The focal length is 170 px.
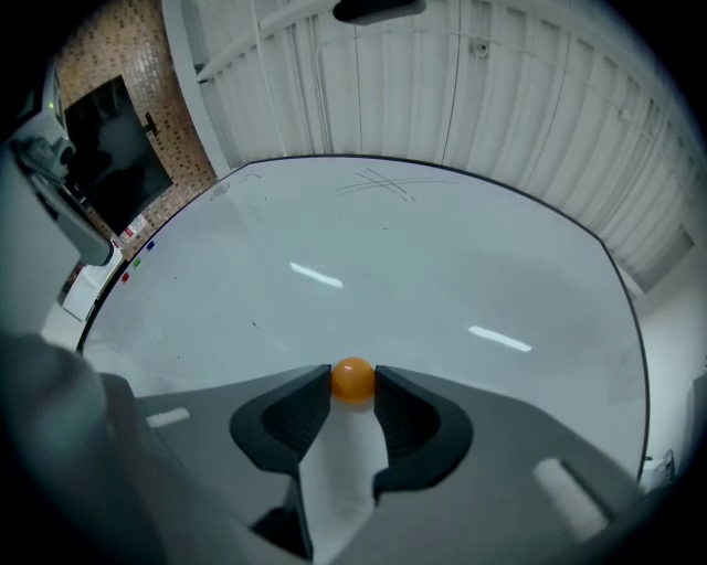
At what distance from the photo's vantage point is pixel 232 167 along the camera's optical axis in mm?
2489

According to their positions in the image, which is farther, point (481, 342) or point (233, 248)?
point (233, 248)

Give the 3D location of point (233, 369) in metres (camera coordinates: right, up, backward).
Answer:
(-0.100, -0.074, -0.112)

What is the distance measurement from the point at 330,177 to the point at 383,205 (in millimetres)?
170

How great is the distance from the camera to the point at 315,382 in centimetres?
8.4

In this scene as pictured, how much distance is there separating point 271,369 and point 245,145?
3.499 meters

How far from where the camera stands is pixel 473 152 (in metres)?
1.239

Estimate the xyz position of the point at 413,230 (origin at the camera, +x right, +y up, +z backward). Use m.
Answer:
(0.075, 0.063, -0.197)

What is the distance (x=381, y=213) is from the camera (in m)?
0.223

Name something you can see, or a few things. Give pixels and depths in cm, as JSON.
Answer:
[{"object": "orange round magnet", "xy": [355, 377], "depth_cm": 9.9}]

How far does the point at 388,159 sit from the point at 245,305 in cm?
46.1

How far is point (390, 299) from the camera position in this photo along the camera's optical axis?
0.142 m

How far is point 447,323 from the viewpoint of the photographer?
12.4 centimetres

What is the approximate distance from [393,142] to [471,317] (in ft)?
6.847

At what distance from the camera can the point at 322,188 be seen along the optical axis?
29.1 cm

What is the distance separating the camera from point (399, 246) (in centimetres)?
18.1

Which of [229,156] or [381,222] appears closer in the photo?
[381,222]
